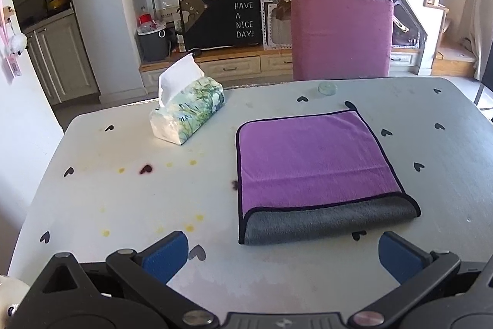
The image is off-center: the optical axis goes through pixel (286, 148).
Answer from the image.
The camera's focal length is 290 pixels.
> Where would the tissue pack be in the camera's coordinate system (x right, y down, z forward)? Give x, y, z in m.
(-0.191, -0.132, 0.596)
